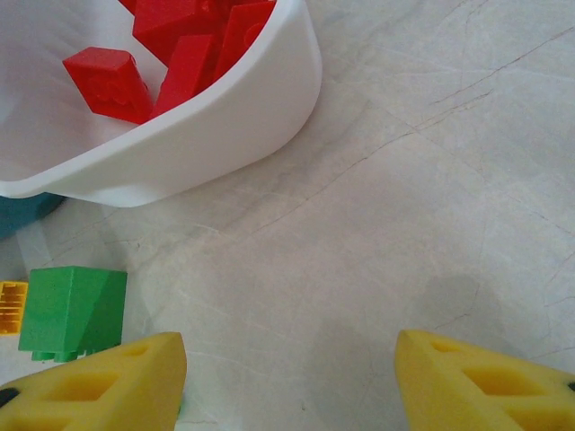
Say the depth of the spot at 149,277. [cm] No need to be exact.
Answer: Approximately 18 cm
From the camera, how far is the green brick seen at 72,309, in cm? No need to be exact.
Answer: Approximately 16 cm
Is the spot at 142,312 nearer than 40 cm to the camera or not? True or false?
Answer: True
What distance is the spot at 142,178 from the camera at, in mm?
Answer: Approximately 147 mm
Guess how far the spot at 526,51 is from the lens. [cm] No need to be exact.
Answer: Approximately 13 cm
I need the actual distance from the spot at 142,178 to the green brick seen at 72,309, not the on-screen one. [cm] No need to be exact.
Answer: Approximately 7 cm
